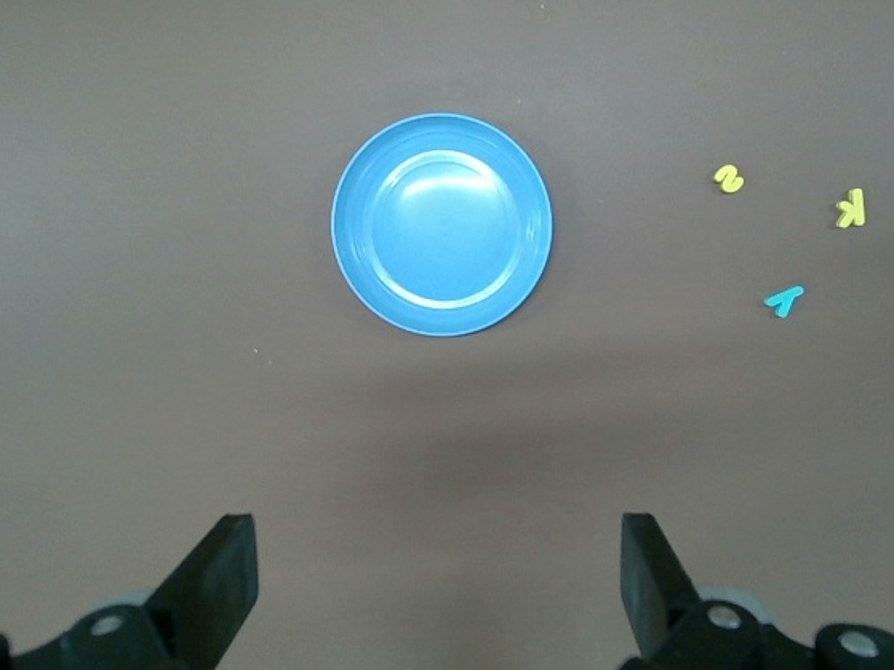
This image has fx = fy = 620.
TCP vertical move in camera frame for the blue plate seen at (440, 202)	up
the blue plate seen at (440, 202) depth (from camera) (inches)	22.3
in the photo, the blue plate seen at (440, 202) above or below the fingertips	above
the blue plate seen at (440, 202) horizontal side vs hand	left
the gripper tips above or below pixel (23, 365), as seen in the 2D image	below
